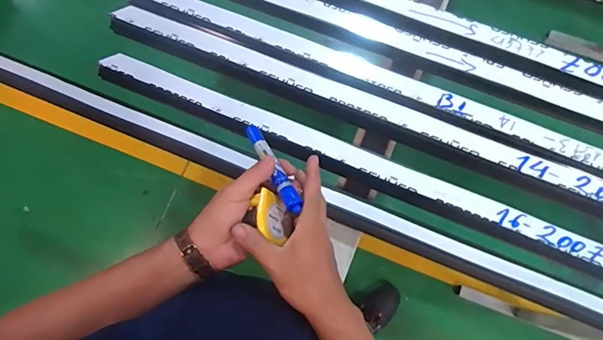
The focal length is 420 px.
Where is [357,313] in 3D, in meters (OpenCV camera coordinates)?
(0.057, 0.145, 0.422)

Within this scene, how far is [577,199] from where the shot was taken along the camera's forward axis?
30.12 inches

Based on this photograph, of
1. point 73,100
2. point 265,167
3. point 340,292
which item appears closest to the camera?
point 340,292

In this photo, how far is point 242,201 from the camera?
479 millimetres

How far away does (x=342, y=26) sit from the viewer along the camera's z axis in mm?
871

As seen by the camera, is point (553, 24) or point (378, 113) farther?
point (553, 24)

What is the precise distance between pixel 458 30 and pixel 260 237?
64.0cm

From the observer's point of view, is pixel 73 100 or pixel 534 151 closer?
pixel 534 151

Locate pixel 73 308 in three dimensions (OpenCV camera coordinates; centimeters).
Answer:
(-24.7, 14.9, 45.2)

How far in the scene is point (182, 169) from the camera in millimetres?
1798

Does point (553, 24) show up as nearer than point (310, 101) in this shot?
No

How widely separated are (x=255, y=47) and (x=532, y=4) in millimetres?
1252

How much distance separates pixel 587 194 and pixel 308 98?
0.554 m

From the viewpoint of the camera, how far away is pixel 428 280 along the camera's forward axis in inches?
59.82

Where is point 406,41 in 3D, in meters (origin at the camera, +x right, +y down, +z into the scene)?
(0.213, -0.260, 0.844)

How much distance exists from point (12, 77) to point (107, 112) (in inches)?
10.32

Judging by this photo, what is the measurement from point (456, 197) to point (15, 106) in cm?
219.9

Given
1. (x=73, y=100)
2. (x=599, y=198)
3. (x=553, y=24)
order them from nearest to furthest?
1. (x=599, y=198)
2. (x=73, y=100)
3. (x=553, y=24)

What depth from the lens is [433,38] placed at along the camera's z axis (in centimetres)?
84.5

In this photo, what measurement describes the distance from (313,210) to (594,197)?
1.965ft

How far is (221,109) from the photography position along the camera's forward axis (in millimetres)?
842

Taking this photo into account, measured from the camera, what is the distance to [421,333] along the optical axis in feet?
4.978

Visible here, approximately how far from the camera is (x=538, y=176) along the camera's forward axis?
776 mm
